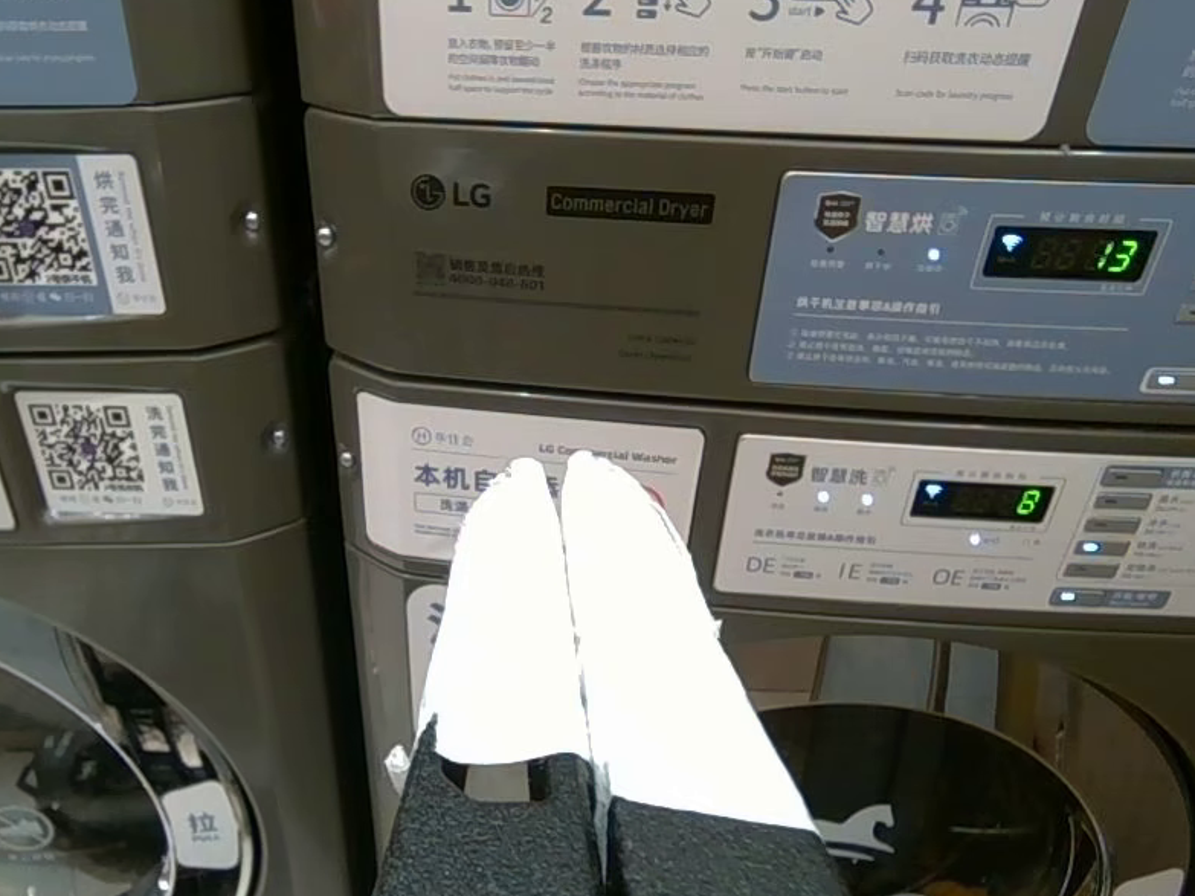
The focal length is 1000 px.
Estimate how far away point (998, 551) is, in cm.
54.9
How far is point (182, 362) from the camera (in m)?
0.568
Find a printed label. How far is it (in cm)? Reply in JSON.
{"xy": [902, 60], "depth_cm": 41.1}
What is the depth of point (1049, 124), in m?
0.419
